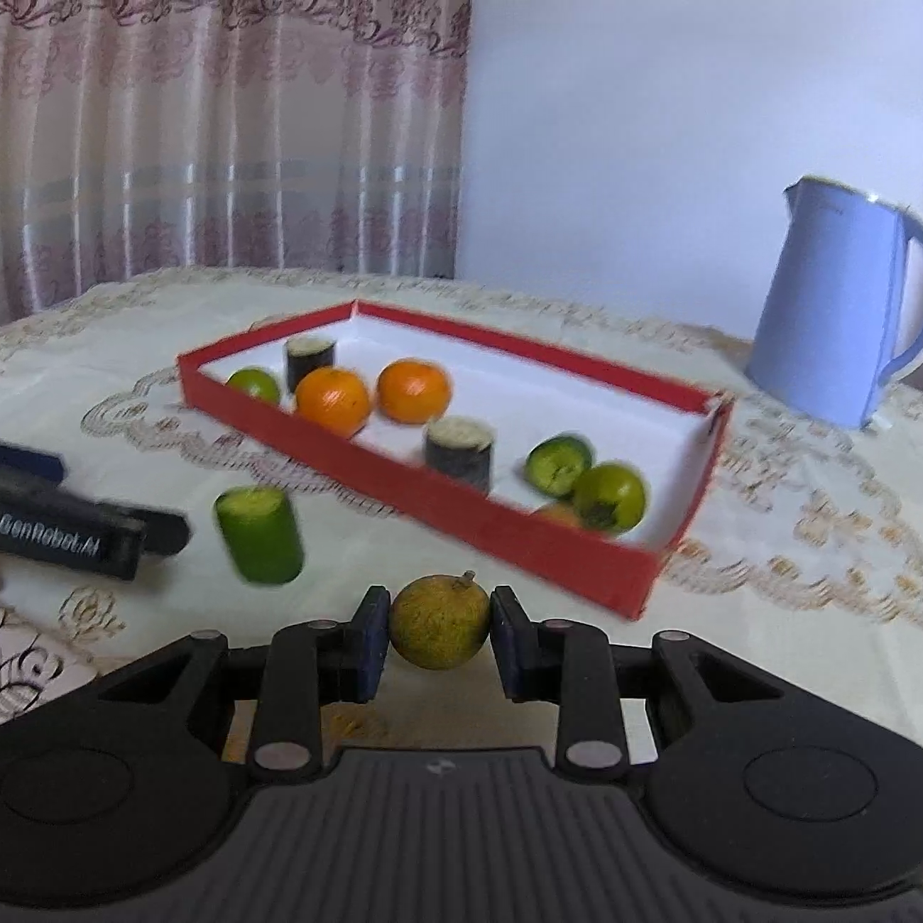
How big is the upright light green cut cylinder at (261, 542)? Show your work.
True size: about 4.1 cm
Endpoints: (247, 486), (272, 586)
Size in pixels = sqrt((272 - 247)^2 + (586 - 486)^2) = 103 px
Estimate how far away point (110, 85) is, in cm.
63.6
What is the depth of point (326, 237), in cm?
107.6
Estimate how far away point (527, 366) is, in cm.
37.9
